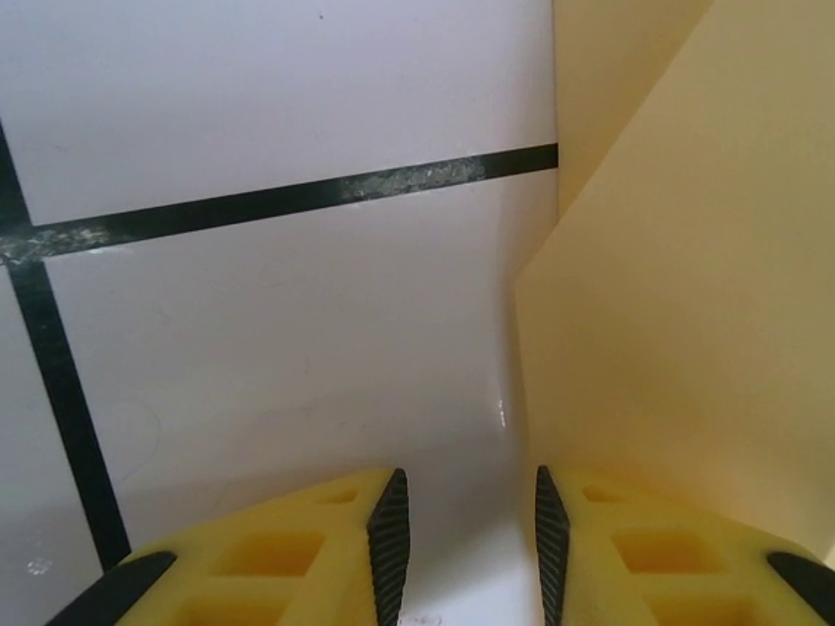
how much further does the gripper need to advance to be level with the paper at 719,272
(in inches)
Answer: Around 0.4 in forward.
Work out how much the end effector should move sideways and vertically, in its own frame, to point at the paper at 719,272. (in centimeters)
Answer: It's 3.7 cm right and 3.5 cm up.
